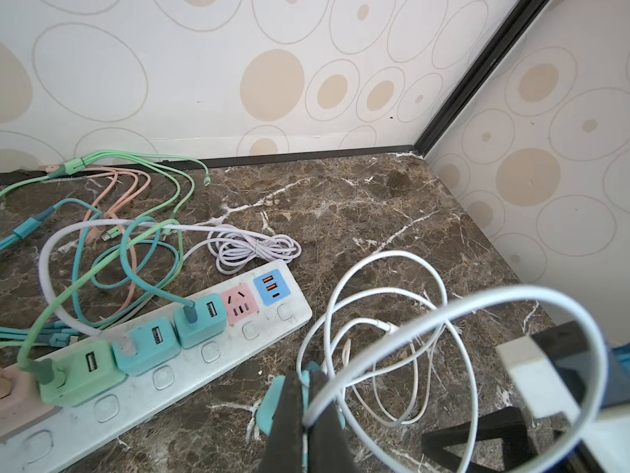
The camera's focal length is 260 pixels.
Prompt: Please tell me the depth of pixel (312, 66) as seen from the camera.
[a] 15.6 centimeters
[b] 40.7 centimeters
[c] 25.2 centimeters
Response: b

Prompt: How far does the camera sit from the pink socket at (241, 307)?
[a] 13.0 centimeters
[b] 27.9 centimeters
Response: b

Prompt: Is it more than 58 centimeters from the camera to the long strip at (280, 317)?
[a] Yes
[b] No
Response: b

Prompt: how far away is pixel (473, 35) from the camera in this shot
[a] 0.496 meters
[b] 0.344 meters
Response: a

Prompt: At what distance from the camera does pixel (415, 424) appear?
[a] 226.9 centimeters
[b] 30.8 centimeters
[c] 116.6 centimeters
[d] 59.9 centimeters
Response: b

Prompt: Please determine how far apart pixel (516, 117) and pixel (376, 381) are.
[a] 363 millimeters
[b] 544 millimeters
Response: b

